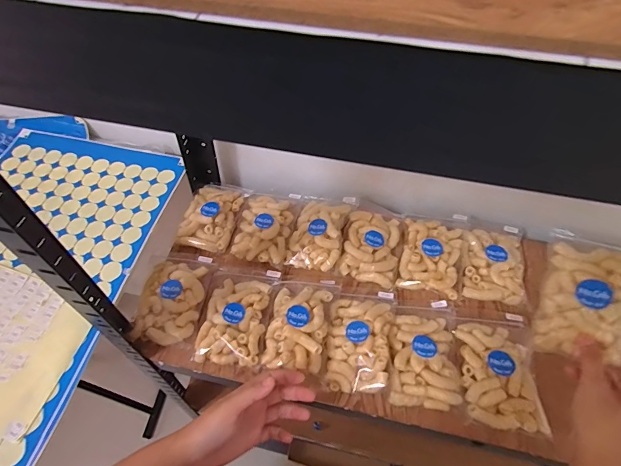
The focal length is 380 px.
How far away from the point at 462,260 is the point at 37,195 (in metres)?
0.667

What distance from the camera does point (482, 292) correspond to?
54.5cm

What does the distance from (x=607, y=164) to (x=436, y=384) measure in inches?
15.60

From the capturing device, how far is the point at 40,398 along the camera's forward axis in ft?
1.336

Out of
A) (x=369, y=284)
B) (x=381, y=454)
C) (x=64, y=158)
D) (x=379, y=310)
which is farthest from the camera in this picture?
(x=381, y=454)

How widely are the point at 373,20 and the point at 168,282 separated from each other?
1.579 ft

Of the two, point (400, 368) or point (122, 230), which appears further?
point (122, 230)

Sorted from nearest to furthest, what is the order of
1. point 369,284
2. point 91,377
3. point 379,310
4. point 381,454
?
point 379,310
point 369,284
point 381,454
point 91,377

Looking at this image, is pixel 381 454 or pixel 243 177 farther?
pixel 381 454

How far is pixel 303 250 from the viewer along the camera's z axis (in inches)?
22.25

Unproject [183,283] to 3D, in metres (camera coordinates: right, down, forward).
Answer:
(-0.176, 0.069, 0.514)

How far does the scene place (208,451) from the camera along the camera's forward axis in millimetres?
360

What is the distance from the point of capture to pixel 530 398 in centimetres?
46.5

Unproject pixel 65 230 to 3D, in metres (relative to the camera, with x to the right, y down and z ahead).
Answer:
(-0.372, -0.004, 0.545)

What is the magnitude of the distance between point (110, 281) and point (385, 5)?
50.4 centimetres

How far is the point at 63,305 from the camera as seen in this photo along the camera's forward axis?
1.545ft

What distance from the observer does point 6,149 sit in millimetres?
634

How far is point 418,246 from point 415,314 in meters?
0.106

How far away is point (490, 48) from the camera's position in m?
0.095

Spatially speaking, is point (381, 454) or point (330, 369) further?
point (381, 454)

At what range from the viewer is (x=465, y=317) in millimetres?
542

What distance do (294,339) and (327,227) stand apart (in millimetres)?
171

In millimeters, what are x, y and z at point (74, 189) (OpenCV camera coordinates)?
(-390, -72, 590)
